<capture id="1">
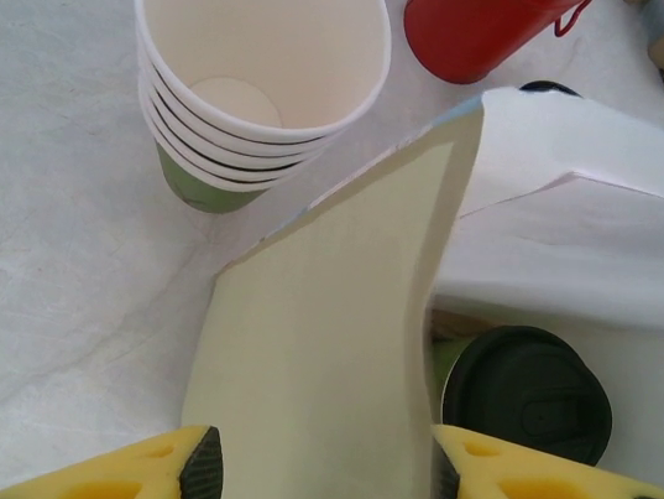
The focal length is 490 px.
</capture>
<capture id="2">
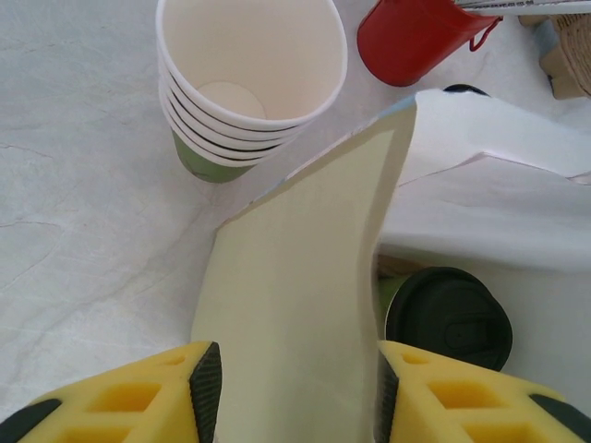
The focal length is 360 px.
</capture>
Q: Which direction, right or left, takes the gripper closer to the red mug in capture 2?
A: Right.
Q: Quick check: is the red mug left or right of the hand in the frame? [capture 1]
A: Right.
